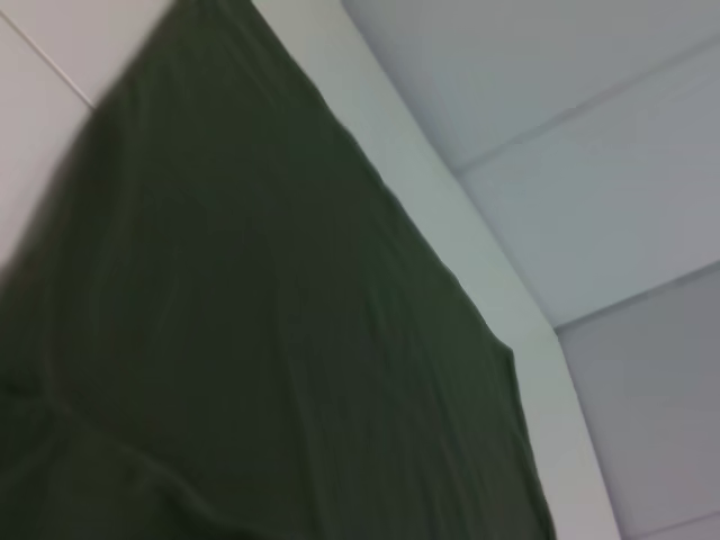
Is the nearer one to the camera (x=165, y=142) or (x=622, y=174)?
(x=165, y=142)

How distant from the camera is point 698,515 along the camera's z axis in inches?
32.63

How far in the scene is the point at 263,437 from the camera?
276mm

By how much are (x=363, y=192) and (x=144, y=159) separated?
0.27 m

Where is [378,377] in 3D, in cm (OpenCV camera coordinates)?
(1.6, 6.1, 40.6)

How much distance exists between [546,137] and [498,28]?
0.16 meters

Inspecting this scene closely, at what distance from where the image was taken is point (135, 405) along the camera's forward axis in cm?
22.1

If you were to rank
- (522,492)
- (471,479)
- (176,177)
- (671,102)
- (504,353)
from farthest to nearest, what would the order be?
1. (671,102)
2. (504,353)
3. (522,492)
4. (471,479)
5. (176,177)

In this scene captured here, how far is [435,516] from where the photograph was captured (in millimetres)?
390

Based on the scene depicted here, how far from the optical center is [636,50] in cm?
82.7

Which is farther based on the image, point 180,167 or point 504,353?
point 504,353

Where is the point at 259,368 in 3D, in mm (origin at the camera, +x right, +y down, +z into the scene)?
(-40, 41, 296)

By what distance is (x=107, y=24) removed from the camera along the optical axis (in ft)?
1.04

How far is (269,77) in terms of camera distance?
1.518 feet

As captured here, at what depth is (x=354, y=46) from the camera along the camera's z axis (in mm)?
759

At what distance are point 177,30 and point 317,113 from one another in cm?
16.2

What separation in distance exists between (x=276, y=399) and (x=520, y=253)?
773 mm

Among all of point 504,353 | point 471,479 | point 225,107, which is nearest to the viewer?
point 225,107

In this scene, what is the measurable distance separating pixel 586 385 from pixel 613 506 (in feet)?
0.62

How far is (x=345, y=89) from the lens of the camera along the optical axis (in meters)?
0.64

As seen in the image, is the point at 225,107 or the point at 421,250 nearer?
the point at 225,107

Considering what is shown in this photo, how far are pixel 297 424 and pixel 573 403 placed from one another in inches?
29.71

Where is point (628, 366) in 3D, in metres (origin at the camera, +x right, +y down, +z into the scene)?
(0.400, 0.133, 1.002)
